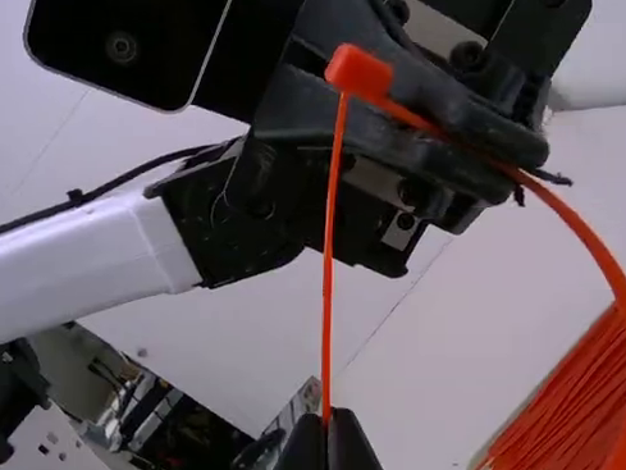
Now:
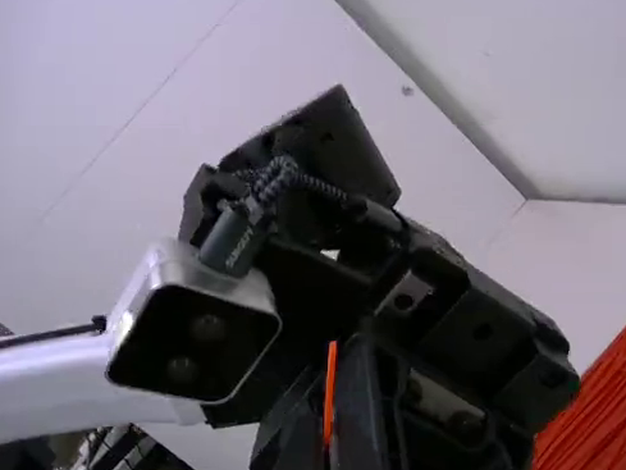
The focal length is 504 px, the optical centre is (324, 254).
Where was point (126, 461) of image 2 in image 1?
[155, 413]
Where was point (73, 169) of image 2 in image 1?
[62, 107]
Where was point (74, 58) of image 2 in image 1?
out of view
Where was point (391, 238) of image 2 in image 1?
moved
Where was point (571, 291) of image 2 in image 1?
[610, 200]
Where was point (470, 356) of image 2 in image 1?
moved
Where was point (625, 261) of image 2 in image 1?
out of view
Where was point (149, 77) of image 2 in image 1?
out of view
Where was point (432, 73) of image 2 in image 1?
out of view
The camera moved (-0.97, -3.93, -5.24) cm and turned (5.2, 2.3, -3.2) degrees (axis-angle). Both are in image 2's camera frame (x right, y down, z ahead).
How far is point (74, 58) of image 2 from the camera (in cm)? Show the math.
Match in image 1: out of view, so can't triangulate
Estimated depth ≈ 77.8 cm
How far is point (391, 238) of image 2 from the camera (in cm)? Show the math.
Match in image 1: it moved, so can't triangulate
Estimated depth ≈ 21.1 cm
